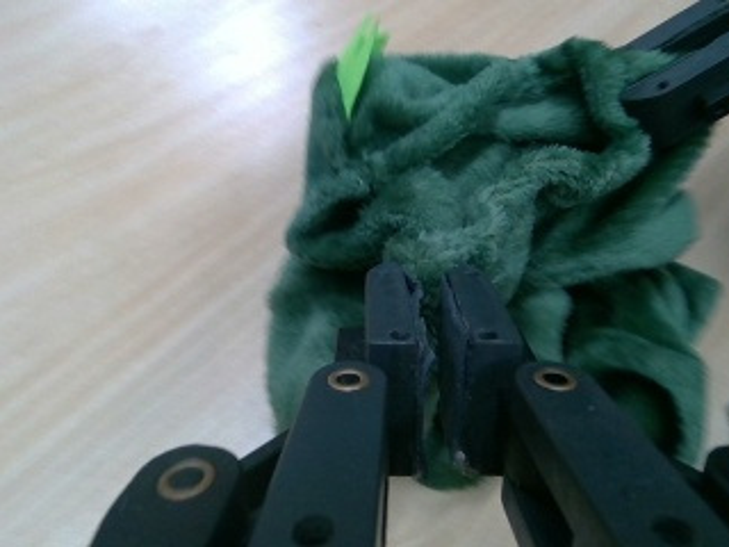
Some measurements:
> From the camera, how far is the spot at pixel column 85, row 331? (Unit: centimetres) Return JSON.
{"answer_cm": 20.0}
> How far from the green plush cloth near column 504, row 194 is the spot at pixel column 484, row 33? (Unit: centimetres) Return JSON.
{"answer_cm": 23.2}
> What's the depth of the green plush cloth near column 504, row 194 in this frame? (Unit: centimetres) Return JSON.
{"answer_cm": 12.0}
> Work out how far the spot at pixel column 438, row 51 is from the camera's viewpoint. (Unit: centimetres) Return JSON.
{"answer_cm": 29.6}
